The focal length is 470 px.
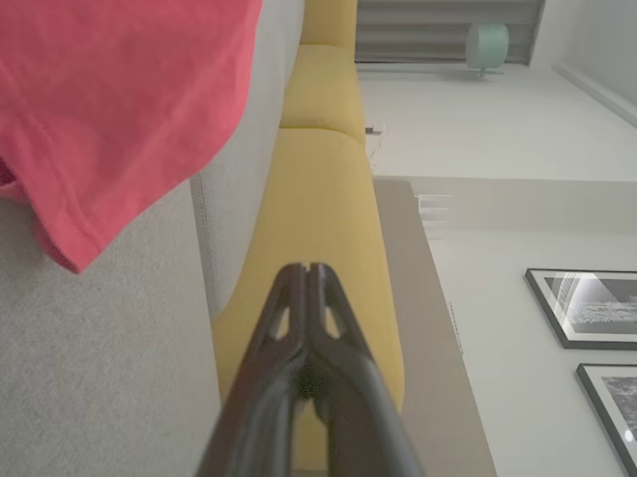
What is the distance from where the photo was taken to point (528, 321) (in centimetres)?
177.2

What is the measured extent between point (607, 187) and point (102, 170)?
94.92 inches

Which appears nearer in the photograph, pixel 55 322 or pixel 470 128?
pixel 55 322

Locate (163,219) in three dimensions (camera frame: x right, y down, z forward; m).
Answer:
(-0.116, -0.014, 0.352)

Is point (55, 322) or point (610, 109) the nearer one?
point (55, 322)

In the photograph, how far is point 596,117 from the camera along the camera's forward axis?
2814 mm

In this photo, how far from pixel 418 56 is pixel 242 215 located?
3333 mm

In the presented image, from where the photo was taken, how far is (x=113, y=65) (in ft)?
0.490

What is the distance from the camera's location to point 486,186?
213.0cm

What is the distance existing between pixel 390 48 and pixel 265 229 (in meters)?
2.997

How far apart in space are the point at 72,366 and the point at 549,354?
1714 mm

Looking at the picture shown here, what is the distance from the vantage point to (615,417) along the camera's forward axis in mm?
1397

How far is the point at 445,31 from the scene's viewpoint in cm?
360.6

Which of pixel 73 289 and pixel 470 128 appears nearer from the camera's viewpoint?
pixel 73 289

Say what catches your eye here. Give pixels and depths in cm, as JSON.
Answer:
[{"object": "garment", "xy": [71, 32], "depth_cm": 13.2}]

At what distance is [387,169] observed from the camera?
214.9 cm

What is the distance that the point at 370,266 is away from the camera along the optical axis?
3.561 ft

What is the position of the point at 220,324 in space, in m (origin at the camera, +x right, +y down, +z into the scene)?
(-0.182, 0.162, 0.877)
